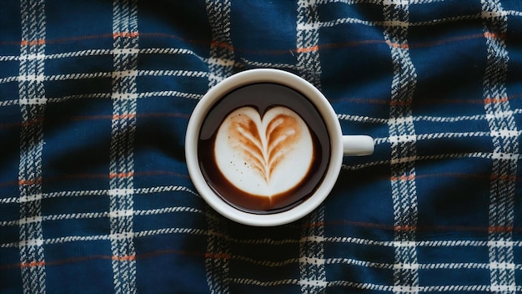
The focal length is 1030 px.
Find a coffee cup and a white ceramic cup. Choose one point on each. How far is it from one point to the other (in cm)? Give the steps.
Coffee cup: at (267, 147), depth ≈ 63.7 cm
White ceramic cup: at (327, 117), depth ≈ 63.7 cm
Gap in the image plane ≈ 4.1 cm
Depth gap = 63.7 - 63.7 = 0.0 cm
Straight-line distance = √(gap in the image plane² + depth gap²) = √(4.1² + 0.0²) = 4.1 cm
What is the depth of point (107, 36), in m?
0.66
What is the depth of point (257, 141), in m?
0.64
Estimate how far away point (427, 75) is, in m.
0.67
